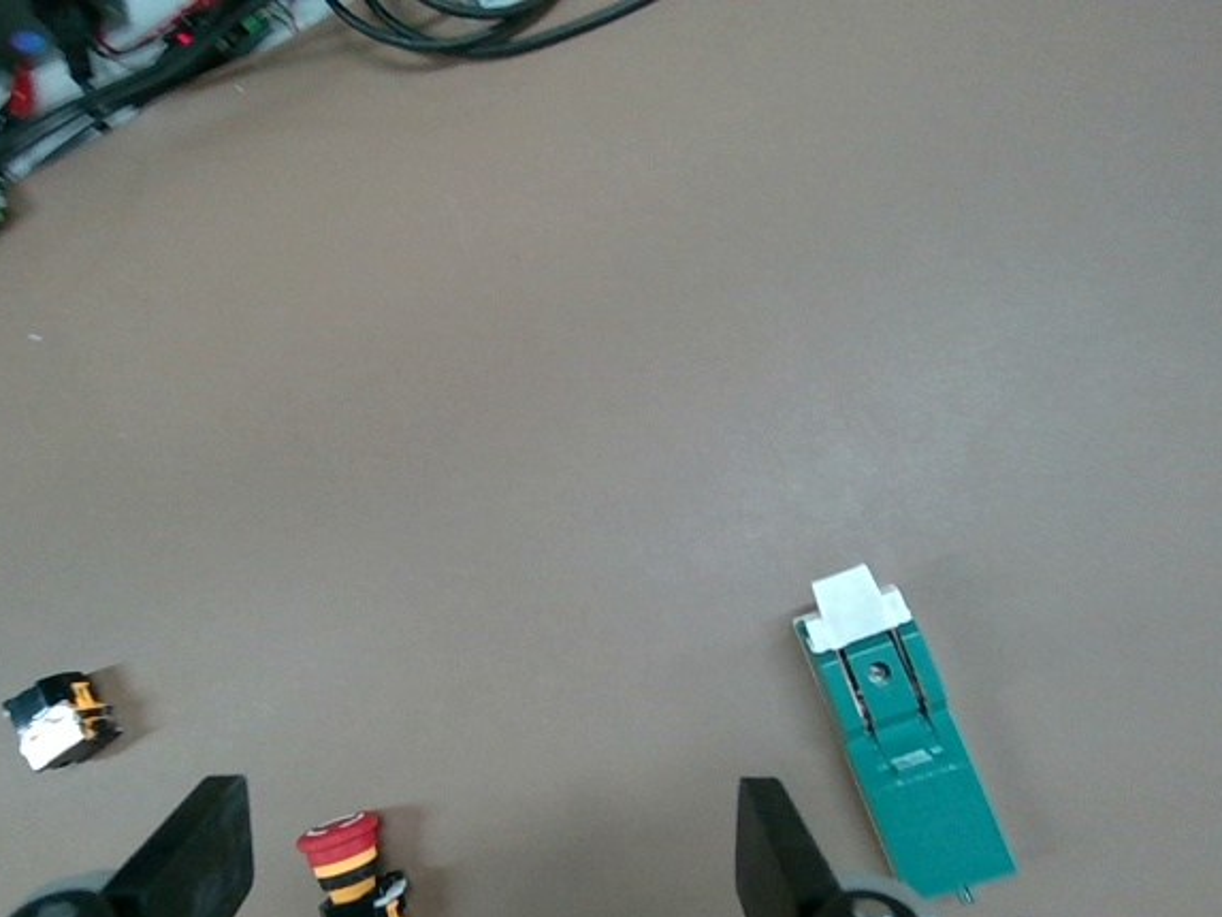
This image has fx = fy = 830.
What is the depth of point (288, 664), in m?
0.43
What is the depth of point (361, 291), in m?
0.44
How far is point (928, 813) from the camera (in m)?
0.32
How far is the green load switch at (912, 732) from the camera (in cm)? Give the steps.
Actual span ~ 4.3 cm
Opposite edges: (849, 758), (952, 716)
Apparent span = sqrt((952 - 849)**2 + (758 - 716)**2) = 111 px
Depth = focal length * actual span / apparent span = 830 * 4.3 / 111 = 32.2 cm
